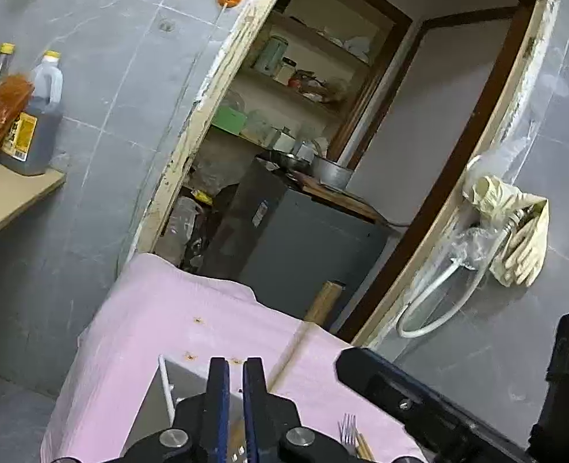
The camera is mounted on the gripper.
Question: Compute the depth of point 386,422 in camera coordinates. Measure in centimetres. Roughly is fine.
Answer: Maybe 49 centimetres.

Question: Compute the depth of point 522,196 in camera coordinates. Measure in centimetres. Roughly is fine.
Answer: Maybe 76 centimetres.

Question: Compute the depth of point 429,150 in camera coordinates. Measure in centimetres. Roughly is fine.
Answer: Maybe 140 centimetres.

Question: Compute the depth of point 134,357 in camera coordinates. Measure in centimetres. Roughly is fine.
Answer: Maybe 33 centimetres.

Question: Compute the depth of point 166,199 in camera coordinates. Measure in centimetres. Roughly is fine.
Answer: Maybe 76 centimetres.

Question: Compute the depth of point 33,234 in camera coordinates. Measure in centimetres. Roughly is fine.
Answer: Maybe 68 centimetres.

